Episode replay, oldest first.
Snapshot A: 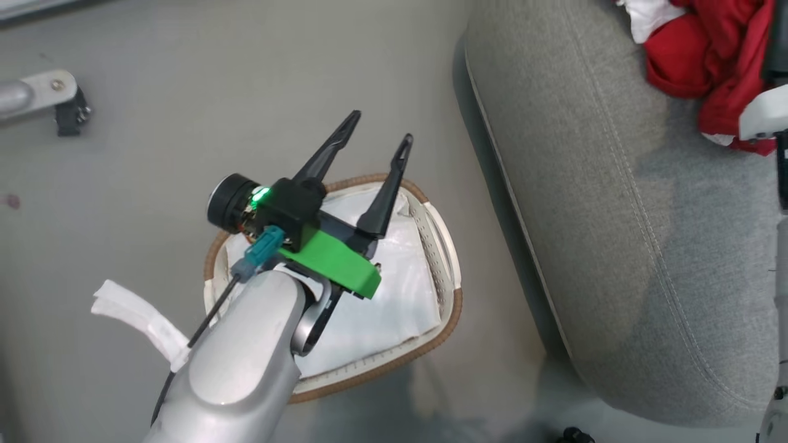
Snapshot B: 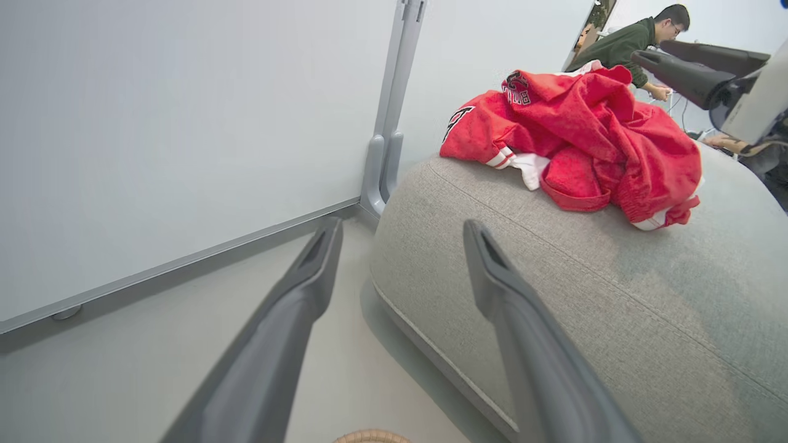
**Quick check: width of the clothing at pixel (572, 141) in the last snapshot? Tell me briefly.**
Around 15.6 cm across.

